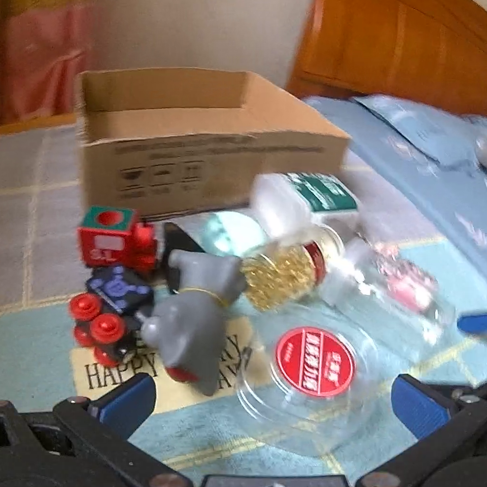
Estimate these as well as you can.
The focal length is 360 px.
[INFO] width of the red label seen at (312, 358) in scene: 0.04 metres.
[INFO] the cardboard box seen at (171, 141) camera distance: 0.25 metres.
[INFO] farthest of the red toy engine seen at (112, 235) and the red label seen at (312, 358): The red toy engine.
